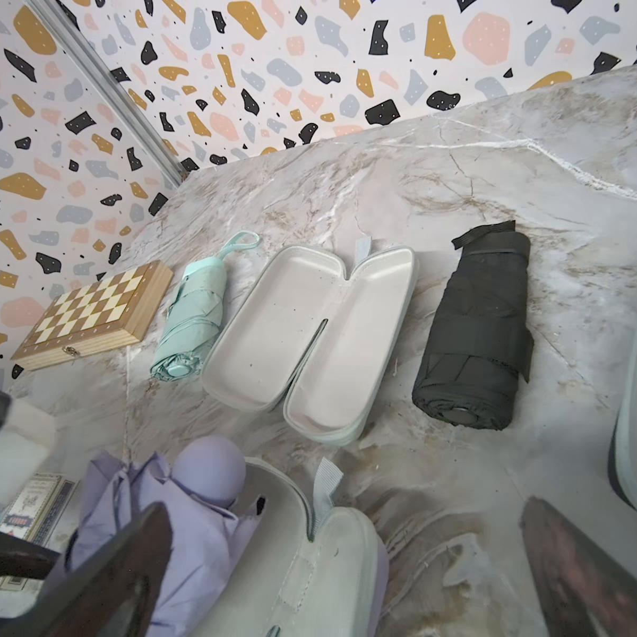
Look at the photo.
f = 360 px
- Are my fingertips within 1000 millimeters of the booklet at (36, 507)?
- Yep.
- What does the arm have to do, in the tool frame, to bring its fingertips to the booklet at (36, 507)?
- Left 299 millimeters, down 217 millimeters and forward 164 millimeters.
